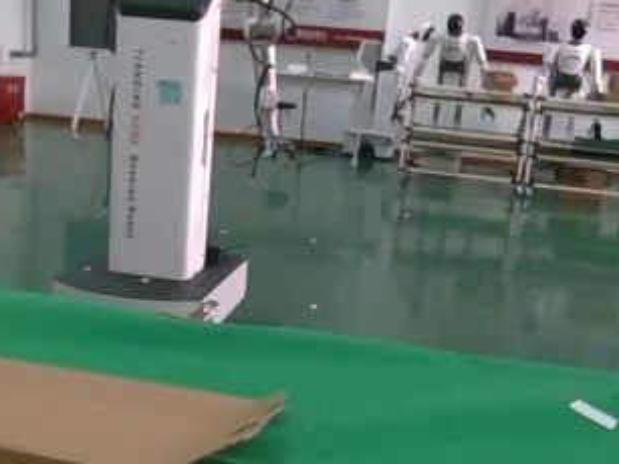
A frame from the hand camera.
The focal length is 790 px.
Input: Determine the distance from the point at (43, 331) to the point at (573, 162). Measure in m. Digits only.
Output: 5.650
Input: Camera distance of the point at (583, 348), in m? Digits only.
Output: 3.106
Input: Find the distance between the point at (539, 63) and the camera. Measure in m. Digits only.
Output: 6.397
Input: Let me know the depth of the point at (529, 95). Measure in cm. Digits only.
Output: 589.2
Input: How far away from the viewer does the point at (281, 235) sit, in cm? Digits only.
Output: 437.5
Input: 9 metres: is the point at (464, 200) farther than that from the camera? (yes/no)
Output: No
